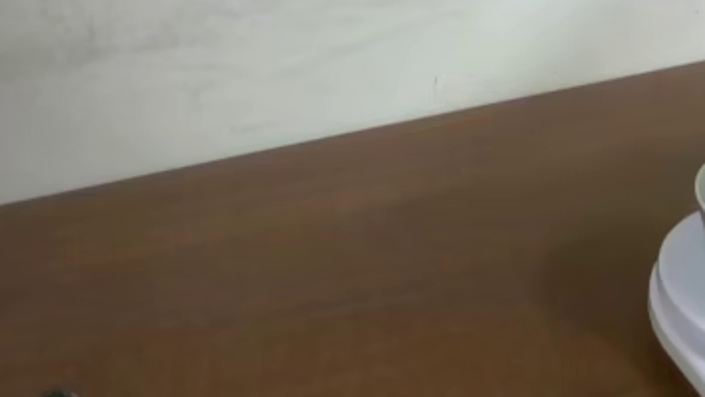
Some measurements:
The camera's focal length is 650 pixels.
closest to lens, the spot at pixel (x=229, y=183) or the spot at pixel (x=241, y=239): The spot at pixel (x=241, y=239)
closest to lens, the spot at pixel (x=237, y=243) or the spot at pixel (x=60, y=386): The spot at pixel (x=60, y=386)
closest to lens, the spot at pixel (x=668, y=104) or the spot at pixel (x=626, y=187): The spot at pixel (x=626, y=187)
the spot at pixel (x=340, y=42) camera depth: 59 cm
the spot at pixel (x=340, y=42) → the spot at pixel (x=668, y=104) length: 30 cm
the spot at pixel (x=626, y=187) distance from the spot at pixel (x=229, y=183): 33 cm
